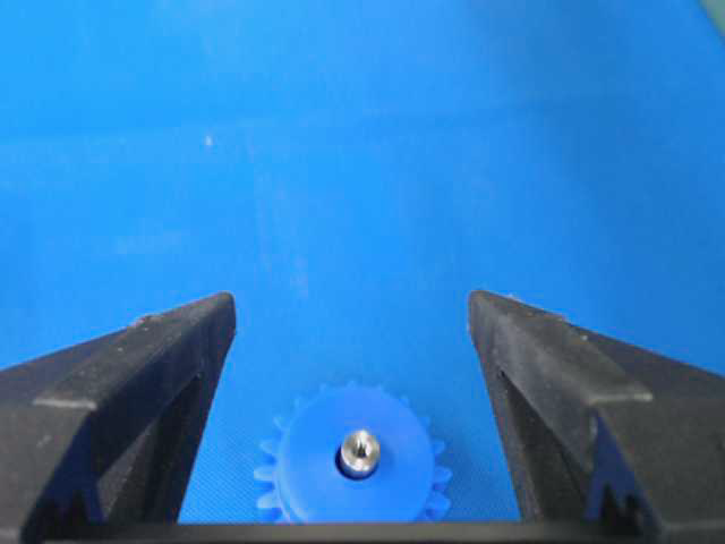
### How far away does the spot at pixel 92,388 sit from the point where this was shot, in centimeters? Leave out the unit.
9.1

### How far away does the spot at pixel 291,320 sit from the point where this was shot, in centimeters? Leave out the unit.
29.9

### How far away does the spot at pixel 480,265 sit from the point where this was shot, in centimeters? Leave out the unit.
32.1

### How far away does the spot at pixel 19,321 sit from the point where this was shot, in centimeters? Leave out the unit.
28.9

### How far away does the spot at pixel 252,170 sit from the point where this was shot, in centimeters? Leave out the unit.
33.9

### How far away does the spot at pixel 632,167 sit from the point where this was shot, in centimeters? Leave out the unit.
36.0

